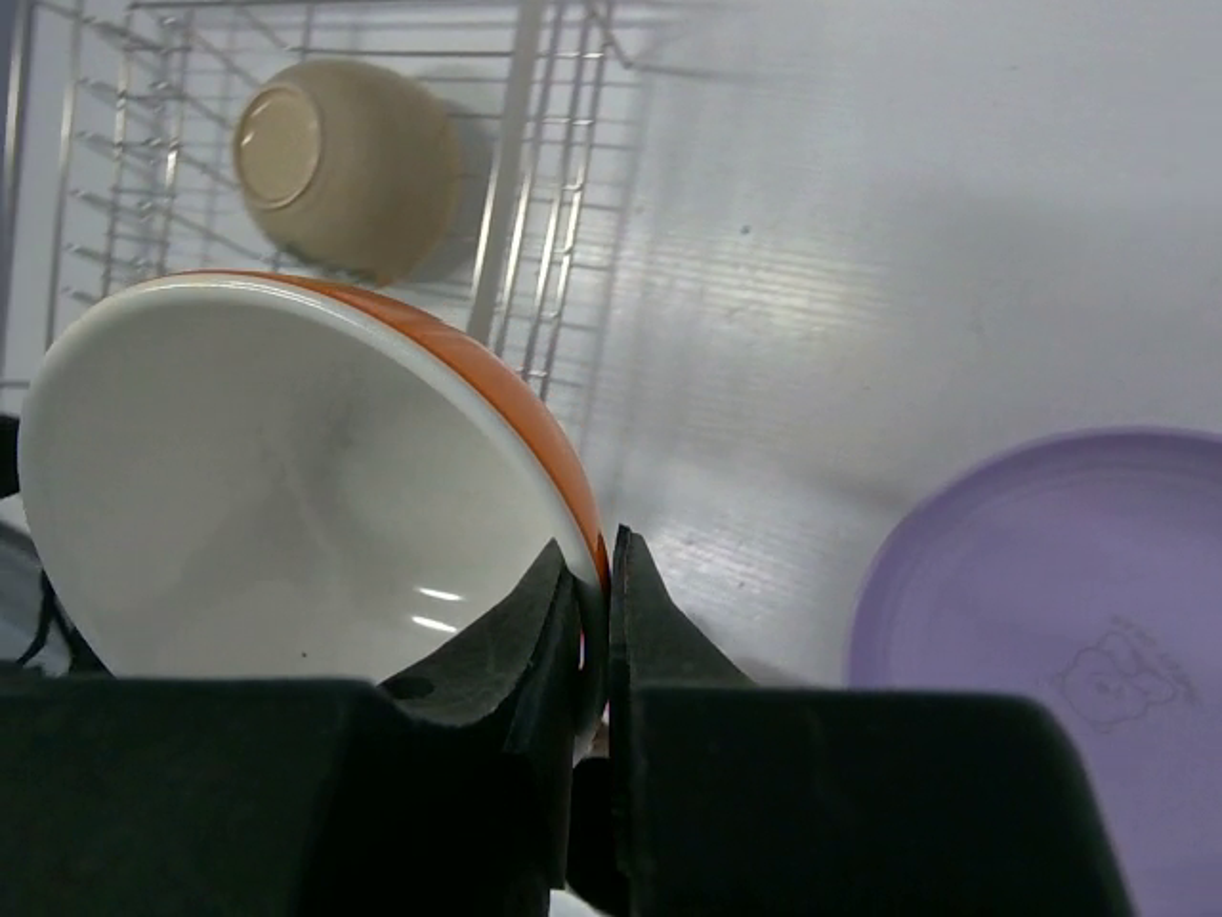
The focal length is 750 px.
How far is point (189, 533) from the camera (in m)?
0.164
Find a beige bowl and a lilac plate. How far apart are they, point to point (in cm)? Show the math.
Beige bowl: at (346, 148), depth ~ 33.5 cm
Lilac plate: at (1054, 581), depth ~ 29.4 cm
Offset across the image ~ 35.1 cm
Depth offset = 33.5 - 29.4 = 4.1 cm
Total distance = sqrt(offset across the image**2 + depth offset**2) = sqrt(35.1**2 + 4.1**2) = 35.3 cm
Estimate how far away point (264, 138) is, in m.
0.347
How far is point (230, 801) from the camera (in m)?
0.030
